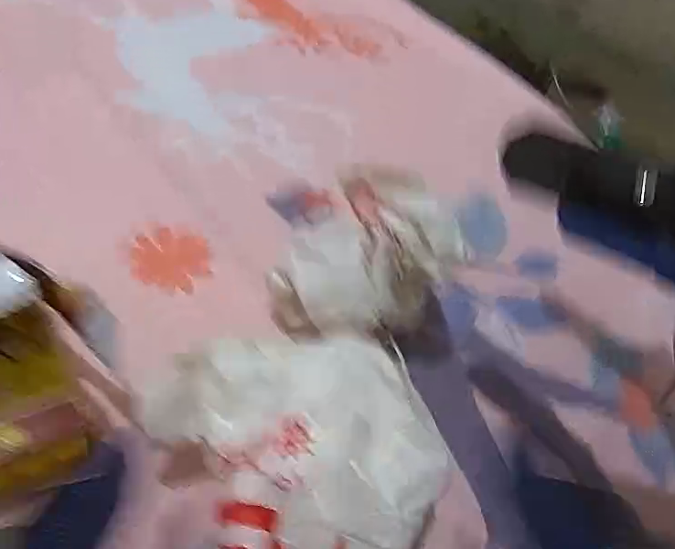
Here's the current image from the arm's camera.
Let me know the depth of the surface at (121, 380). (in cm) 16.4
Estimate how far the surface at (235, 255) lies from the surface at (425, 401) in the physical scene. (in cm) 8.7
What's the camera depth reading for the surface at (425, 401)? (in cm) 18.8
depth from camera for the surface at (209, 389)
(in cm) 12.8
